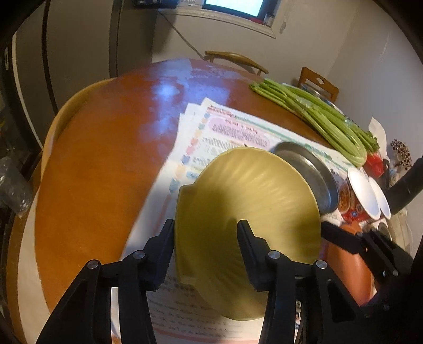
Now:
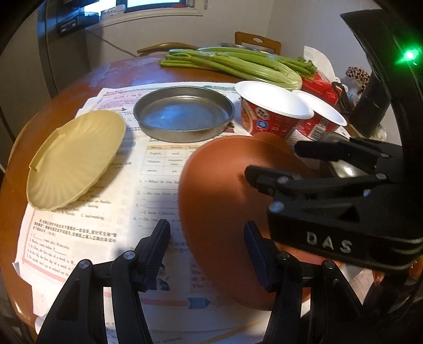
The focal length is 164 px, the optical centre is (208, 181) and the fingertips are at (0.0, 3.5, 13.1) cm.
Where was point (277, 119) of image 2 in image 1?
[364, 215]
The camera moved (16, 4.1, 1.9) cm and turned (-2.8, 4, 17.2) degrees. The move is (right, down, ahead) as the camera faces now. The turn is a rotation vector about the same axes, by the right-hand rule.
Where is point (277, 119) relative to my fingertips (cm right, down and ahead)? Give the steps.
Match in image 1: (364, 215)
Lens distortion: too large to triangulate
Depth ~ 15.8 cm
Right of the camera ~ 7.5 cm
Down from the camera ~ -6.7 cm
Offset = (right, down, depth) - fingertips = (7.5, -6.7, 15.8) - (0.0, 3.5, 13.1) = (7.5, -10.2, 2.7) cm
Would the fingertips close on that exact spot? no
